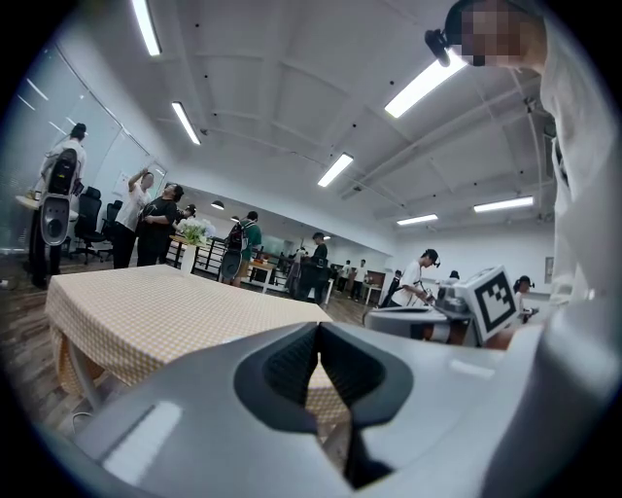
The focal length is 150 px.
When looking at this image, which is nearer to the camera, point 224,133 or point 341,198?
point 224,133

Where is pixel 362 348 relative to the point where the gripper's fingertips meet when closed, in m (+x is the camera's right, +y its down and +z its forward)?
(0.017, 0.000, -0.044)

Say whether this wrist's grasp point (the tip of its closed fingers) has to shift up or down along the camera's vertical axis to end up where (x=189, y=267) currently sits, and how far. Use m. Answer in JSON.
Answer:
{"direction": "down", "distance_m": 0.072}

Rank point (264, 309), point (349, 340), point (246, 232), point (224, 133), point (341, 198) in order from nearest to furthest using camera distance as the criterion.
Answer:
point (349, 340)
point (264, 309)
point (246, 232)
point (224, 133)
point (341, 198)

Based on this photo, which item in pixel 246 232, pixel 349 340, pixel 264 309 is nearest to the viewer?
pixel 349 340

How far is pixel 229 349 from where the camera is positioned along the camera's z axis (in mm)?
61

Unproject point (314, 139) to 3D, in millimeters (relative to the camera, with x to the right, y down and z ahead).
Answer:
(3, -2434, 2862)

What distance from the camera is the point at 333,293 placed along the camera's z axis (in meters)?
5.61

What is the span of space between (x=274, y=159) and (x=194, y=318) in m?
4.47

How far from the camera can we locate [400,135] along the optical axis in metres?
2.04

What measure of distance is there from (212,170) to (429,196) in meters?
5.77

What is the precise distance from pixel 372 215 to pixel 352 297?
10.363ft

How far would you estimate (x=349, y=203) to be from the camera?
4.61 metres

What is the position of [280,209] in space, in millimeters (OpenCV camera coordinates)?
(-922, -1042, 3873)

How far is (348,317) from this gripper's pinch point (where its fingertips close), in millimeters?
3736

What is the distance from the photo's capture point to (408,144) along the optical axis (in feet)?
7.01

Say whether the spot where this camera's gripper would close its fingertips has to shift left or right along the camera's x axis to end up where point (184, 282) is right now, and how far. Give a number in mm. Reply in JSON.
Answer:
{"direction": "left", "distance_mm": 732}

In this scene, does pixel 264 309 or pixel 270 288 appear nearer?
pixel 264 309

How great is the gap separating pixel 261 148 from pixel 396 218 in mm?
4770

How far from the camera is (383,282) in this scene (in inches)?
213.20

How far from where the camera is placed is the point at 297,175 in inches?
158.89

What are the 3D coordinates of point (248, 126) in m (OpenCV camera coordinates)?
(-1.565, -2.874, 2.728)

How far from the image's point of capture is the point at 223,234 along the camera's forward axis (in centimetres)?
526.5

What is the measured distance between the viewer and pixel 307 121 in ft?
7.95

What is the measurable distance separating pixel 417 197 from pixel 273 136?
4008mm

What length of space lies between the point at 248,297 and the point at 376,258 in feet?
18.26
